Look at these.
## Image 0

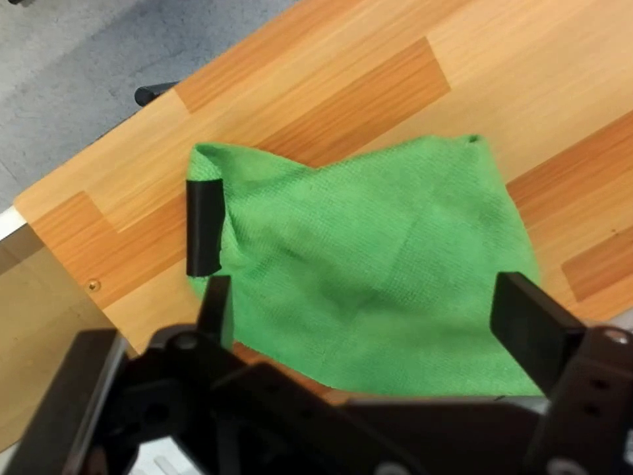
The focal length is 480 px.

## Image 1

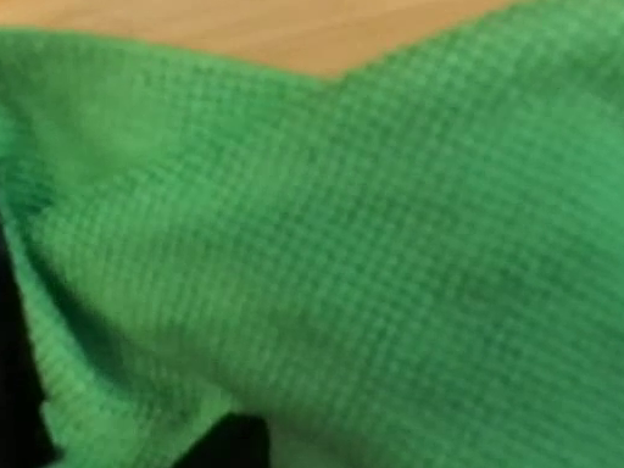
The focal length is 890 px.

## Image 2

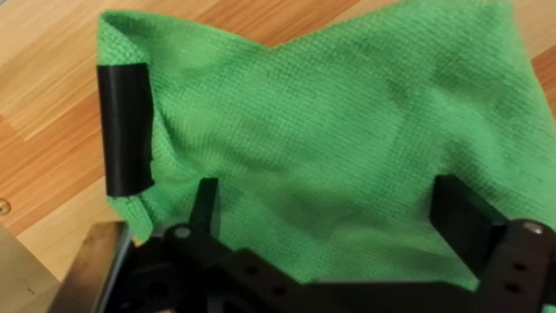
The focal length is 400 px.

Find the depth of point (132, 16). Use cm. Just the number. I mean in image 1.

15.4

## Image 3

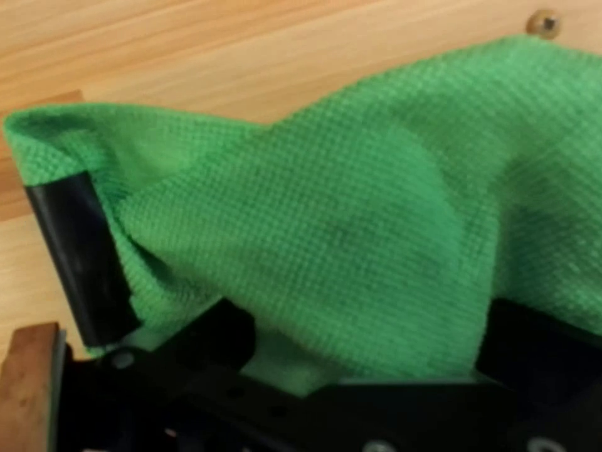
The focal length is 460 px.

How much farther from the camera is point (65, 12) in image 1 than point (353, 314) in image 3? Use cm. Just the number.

2.8

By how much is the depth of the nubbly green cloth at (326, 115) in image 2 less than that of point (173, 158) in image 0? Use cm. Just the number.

9.8

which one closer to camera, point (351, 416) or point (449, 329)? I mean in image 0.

point (351, 416)

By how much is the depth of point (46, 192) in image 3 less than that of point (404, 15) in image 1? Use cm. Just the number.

2.3

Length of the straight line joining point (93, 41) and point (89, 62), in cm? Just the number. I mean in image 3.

0.6

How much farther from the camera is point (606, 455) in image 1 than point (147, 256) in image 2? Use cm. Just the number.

2.2

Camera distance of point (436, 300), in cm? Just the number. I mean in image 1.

13.1

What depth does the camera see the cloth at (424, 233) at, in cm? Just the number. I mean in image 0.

21.8

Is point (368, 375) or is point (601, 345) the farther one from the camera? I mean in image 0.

point (368, 375)

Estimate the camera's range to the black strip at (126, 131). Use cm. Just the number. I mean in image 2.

14.5

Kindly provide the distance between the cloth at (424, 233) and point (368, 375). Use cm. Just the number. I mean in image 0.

8.1

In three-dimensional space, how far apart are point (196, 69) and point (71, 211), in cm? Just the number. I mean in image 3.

5.7

